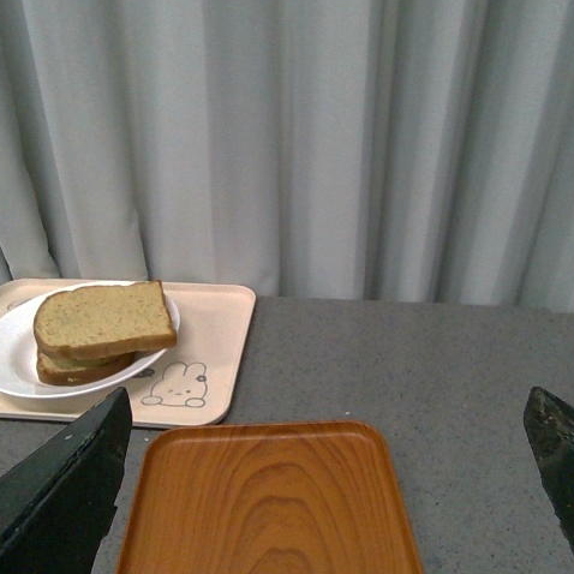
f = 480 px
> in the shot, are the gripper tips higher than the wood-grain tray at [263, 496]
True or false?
True.
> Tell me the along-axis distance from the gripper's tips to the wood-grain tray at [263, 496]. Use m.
The wood-grain tray at [263, 496] is 0.185 m ahead.
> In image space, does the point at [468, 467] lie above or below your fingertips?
The point at [468, 467] appears below the fingertips in the picture.
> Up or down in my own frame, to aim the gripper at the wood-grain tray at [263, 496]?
Go down.
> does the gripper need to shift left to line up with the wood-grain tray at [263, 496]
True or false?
true
